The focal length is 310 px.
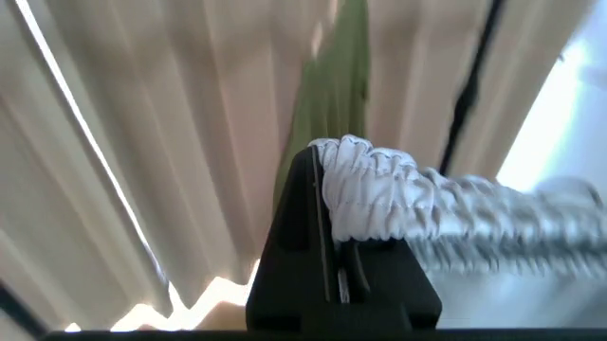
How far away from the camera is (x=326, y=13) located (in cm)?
60.9

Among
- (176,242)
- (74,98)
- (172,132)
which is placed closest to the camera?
(74,98)

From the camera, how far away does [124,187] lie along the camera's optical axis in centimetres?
67.1

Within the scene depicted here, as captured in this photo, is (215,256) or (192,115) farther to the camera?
(215,256)

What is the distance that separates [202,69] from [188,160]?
21.2 centimetres

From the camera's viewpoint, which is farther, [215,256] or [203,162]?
[215,256]

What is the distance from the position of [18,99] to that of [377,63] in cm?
71.1

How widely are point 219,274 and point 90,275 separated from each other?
361 millimetres

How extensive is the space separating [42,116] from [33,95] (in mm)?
42

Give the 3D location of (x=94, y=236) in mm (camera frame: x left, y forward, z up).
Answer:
(511, 762, -162)

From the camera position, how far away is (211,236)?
88.4 centimetres

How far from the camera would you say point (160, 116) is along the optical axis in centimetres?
63.7

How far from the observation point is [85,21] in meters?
0.488

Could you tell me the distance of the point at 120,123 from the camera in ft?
1.971

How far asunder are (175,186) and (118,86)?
0.275m

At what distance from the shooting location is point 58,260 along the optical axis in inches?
29.05

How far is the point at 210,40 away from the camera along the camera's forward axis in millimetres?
592

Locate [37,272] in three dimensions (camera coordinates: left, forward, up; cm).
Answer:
(61.0, 71.2, -23.5)

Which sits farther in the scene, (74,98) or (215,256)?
(215,256)

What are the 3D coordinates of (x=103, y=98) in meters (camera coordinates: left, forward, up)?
(0.356, 0.557, 0.132)

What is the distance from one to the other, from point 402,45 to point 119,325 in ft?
3.773

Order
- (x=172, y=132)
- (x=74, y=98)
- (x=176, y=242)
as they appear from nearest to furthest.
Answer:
(x=74, y=98), (x=172, y=132), (x=176, y=242)

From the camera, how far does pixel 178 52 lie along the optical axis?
550 mm
